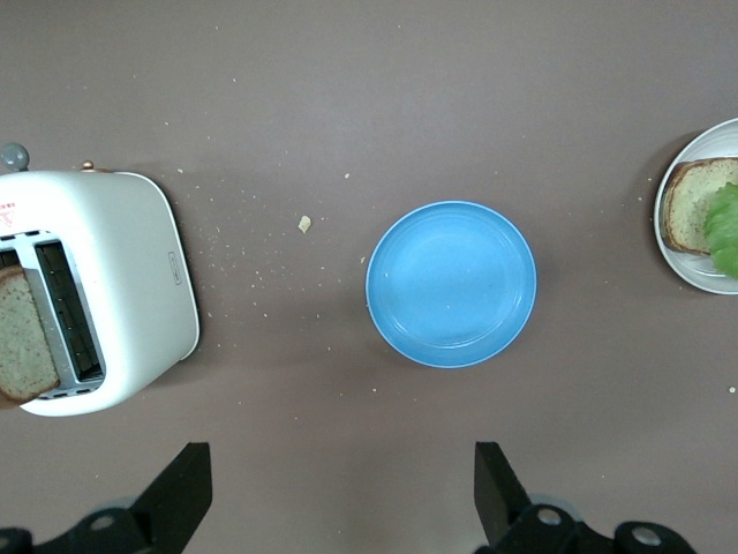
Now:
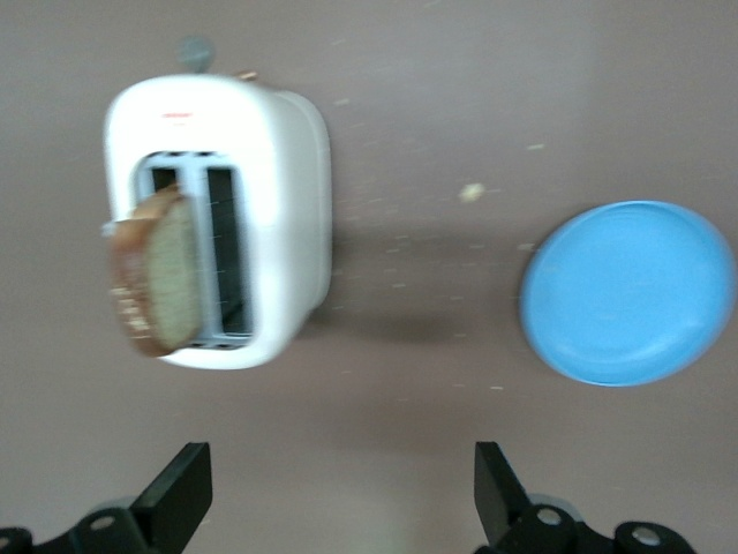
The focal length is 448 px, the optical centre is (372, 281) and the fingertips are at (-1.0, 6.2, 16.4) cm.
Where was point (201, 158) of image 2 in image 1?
[30, 237]
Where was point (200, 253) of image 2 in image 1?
[47, 315]
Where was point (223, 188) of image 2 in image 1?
[60, 258]
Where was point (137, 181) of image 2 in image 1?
out of view
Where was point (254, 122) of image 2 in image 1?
[64, 202]
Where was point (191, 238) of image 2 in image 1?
[35, 304]
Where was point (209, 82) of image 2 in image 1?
[24, 177]
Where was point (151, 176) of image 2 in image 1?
out of view
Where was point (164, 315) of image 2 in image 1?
[8, 370]
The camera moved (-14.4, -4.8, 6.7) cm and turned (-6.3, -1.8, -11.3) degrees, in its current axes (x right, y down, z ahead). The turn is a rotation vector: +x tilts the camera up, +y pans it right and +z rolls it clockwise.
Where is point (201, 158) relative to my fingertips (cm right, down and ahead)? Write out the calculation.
Match in image 1: (30, 237)
Lens distortion: small
With the camera's turn undone = (30, 237) rotated by (6.3, 1.8, 11.3) degrees = (63, 123)
Shift in x = 63 - 201 = -138 px
Pixels from centre = 63 - 372 = -309 px
Depth = (focal length · move right - pixels from centre · move ahead) / shift = (448 · (-14.4) - (-309) · 6.7) / (-138) = (-6451.2 - (-2070.3)) / (-138) = -4380.9 / (-138) = 31.7 cm
Right of the camera = (x - centre x) · depth / focal length = (201 - 372) · 31.7 / 448 = -12.1 cm
Down from the camera = (y - centre y) · depth / focal length = (158 - 281) · 31.7 / 448 = -8.7 cm
From the fingertips = (right, down, depth) - fingertips = (-12.1, -8.7, 31.7) - (-1.0, 6.2, 16.4) = (-11.1, -14.9, 15.3) cm
Between the fingers? no
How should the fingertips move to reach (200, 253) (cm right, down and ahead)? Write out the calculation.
Match in image 1: (47, 315)
Lens distortion: small
With the camera's turn undone = (47, 315) rotated by (6.3, 1.8, 11.3) degrees = (71, 204)
Shift in x = 71 - 200 = -129 px
Pixels from centre = 71 - 372 = -301 px
Depth = (focal length · move right - pixels from centre · move ahead) / shift = (448 · (-14.4) - (-301) · 6.7) / (-129) = (-6451.2 - (-2016.7)) / (-129) = -4434.5 / (-129) = 34.4 cm
Right of the camera = (x - centre x) · depth / focal length = (200 - 372) · 34.4 / 448 = -13.2 cm
Down from the camera = (y - centre y) · depth / focal length = (253 - 281) · 34.4 / 448 = -2.1 cm
From the fingertips = (right, down, depth) - fingertips = (-13.2, -2.1, 34.4) - (-1.0, 6.2, 16.4) = (-12.2, -8.3, 18.0) cm
Between the fingers? no
